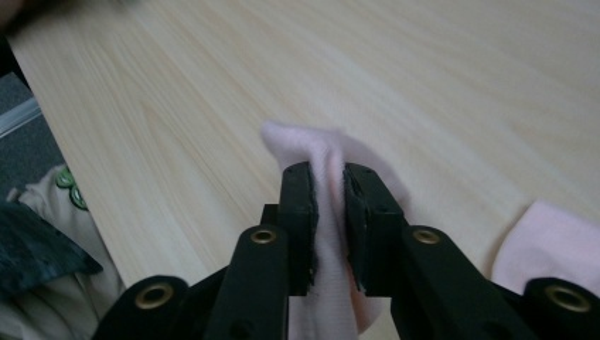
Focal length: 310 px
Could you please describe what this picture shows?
A black gripper is pinching a pale pink cloth above a light wood-grain table, with another piece of pink fabric to the right and some beige and dark fabric beyond the table's edge on the left.
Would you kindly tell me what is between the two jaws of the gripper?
A piece of pale pink cloth is between the gripper's two jaws.
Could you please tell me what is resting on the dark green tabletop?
The tabletop is actually a light wood colour rather than dark green, and there is soft fabric on it.
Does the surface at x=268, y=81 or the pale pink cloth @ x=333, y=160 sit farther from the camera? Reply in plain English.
The surface at x=268, y=81.
